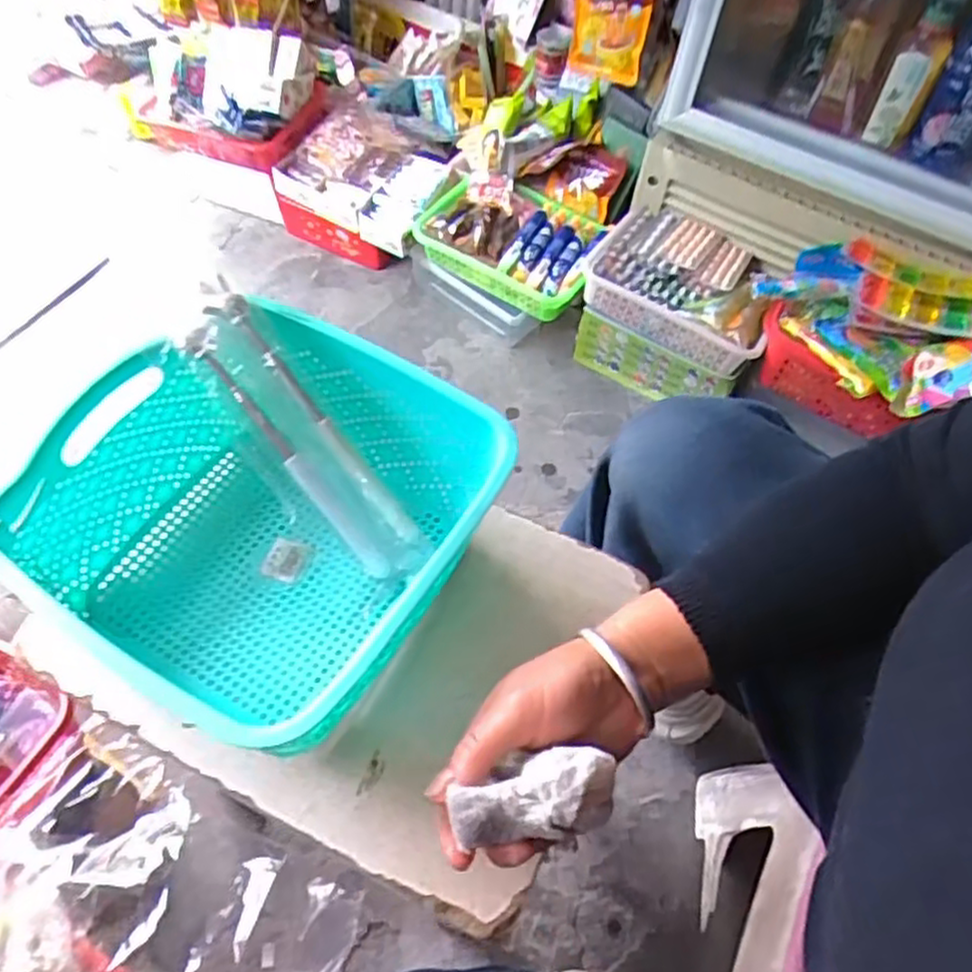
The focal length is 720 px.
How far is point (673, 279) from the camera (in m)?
1.002
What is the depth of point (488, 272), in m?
1.096
